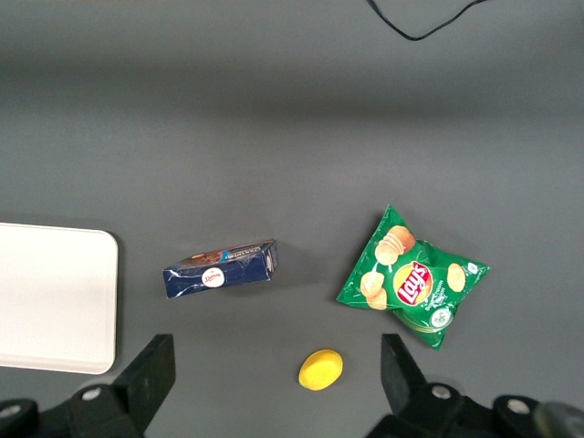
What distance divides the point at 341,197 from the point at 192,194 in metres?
0.241

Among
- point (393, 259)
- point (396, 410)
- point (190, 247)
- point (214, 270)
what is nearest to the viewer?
point (396, 410)

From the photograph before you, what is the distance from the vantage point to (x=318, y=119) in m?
0.575

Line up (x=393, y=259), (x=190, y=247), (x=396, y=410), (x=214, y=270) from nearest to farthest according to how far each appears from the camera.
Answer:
1. (x=396, y=410)
2. (x=214, y=270)
3. (x=393, y=259)
4. (x=190, y=247)

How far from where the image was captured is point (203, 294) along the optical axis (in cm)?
60.3

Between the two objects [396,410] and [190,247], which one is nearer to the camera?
[396,410]

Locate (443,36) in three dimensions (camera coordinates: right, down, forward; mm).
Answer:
(225, -278, 562)

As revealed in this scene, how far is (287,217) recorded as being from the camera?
0.591m

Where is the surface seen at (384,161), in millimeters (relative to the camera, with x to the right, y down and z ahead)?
(140, -89, 582)

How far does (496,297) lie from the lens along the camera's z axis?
2.005ft

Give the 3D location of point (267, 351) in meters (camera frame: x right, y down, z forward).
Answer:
(-0.051, 0.230, 0.615)

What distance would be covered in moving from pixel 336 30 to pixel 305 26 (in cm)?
4.8

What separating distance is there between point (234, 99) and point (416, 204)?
33.8 centimetres

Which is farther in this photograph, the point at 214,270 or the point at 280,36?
the point at 280,36

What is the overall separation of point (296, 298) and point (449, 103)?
39.9cm

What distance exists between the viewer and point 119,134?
577mm

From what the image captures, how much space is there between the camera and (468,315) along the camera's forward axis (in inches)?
24.26

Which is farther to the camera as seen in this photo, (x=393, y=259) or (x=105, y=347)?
(x=105, y=347)

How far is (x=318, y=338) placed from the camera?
0.613 meters

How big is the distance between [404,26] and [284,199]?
0.324 metres

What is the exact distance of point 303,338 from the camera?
24.12 inches

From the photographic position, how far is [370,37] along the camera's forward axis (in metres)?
0.561

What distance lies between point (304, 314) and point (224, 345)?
0.475ft
